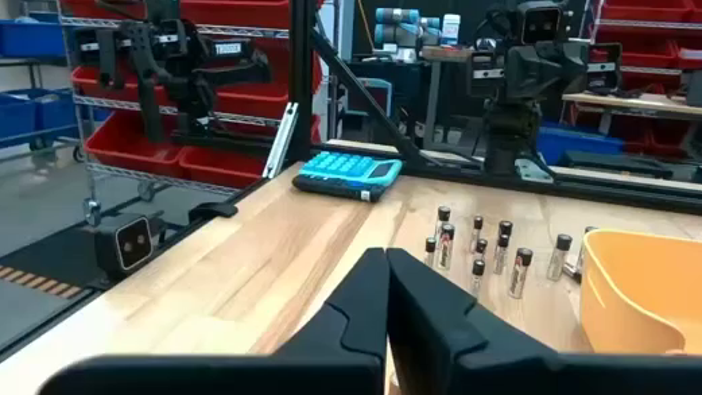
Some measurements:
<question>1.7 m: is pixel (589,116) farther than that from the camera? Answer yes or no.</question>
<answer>Yes</answer>
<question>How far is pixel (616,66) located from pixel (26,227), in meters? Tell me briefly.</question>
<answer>In the real scene, pixel (616,66) and pixel (26,227) are separated by 2.72 m, point to point.</answer>
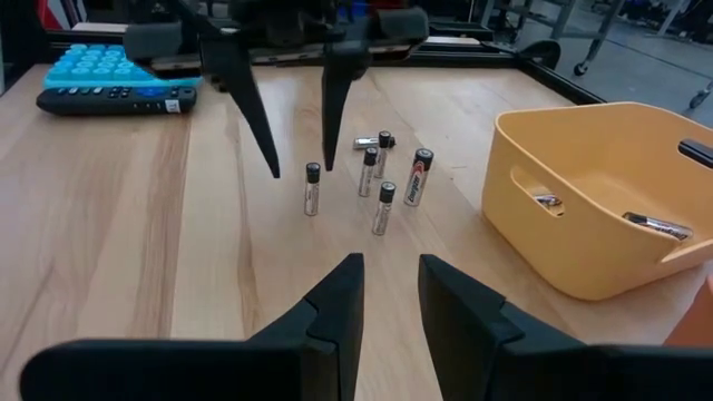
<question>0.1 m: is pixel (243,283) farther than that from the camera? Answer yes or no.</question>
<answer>Yes</answer>
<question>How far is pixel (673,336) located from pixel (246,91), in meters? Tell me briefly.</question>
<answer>In the real scene, pixel (673,336) and pixel (246,91) are separated by 0.27 m, point to point.</answer>
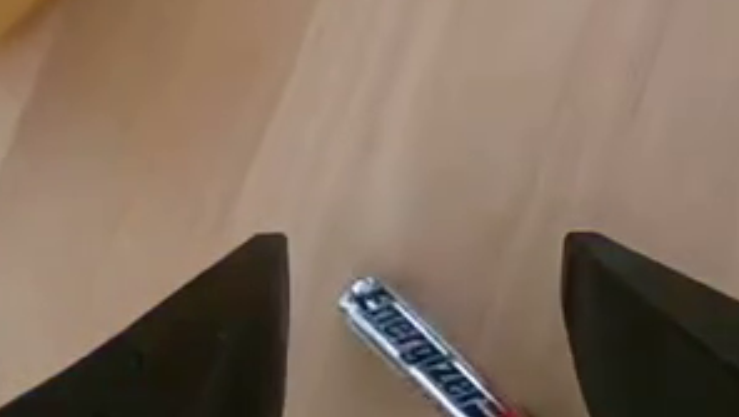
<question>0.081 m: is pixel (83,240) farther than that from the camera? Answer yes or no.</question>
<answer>Yes</answer>
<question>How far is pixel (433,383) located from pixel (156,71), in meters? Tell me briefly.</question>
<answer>In the real scene, pixel (433,383) and pixel (156,71) are separated by 0.07 m, point to point.</answer>
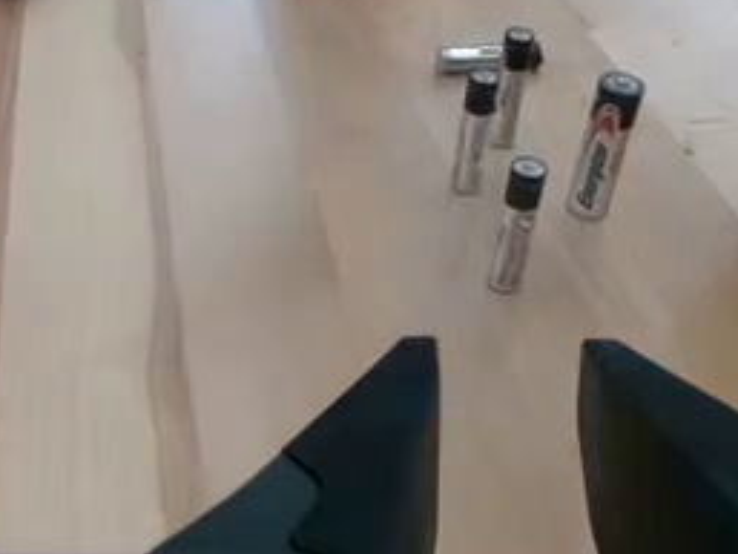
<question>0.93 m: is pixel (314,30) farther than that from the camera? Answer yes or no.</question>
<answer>No</answer>
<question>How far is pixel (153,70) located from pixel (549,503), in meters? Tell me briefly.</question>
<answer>In the real scene, pixel (153,70) and pixel (549,503) are separated by 0.22 m, point to point.</answer>
